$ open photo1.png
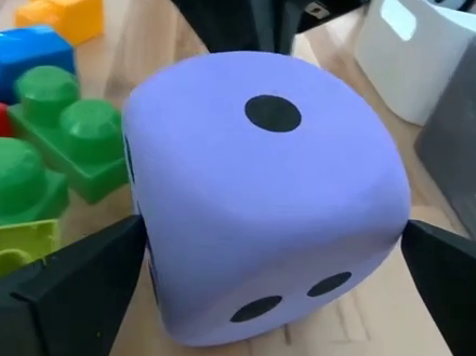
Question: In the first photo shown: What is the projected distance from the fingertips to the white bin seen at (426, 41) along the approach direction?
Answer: Approx. 17cm.

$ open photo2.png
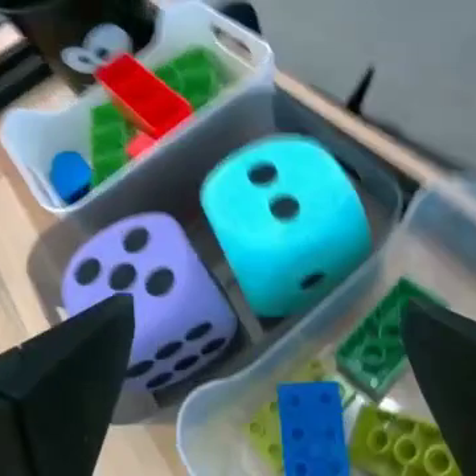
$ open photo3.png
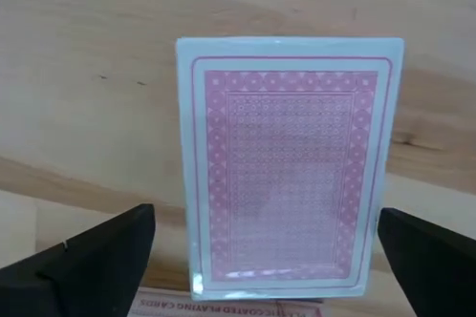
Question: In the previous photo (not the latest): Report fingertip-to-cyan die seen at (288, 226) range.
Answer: Approx. 12cm.

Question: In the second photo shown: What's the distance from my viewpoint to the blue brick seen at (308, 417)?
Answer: Approx. 22cm.

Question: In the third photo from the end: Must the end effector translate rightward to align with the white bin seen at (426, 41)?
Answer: Yes.

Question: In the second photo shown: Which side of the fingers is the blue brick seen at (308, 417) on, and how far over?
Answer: 3cm right.

